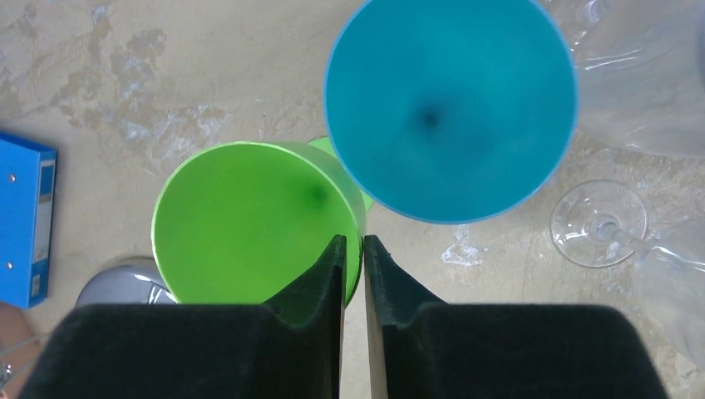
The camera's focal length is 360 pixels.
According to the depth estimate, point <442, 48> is 6 in from the camera.
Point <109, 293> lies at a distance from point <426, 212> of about 13 in.
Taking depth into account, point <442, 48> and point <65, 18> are 13 in apart.
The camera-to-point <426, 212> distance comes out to 5 in.
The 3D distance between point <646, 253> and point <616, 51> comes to 6 in.
